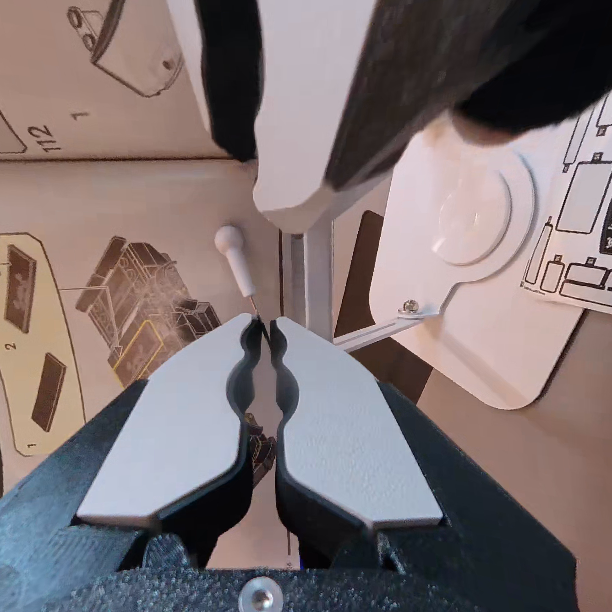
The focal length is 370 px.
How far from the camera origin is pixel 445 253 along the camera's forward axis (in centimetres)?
27.7

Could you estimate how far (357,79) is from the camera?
49 millimetres

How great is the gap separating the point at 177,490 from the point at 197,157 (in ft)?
0.353

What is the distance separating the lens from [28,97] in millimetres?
104

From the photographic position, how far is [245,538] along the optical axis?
15.7 centimetres

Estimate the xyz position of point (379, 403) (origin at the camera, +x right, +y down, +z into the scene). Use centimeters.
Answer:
(1.7, 2.4, 8.9)

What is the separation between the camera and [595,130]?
200 mm

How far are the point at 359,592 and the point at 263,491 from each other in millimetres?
121

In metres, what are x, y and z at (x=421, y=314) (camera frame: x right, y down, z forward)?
(0.084, 0.010, 0.289)

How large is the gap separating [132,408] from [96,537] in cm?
3.0

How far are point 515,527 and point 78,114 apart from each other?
147 mm

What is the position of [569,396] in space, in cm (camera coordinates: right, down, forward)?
(14.8, 5.5, 22.3)

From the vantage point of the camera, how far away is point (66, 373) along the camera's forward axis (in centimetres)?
13.7

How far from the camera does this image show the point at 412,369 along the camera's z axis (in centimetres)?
33.1

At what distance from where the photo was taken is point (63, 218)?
12.4 centimetres

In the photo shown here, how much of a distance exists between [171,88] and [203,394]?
8.8 cm

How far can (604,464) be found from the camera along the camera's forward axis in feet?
0.685

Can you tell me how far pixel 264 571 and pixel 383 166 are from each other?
66 mm
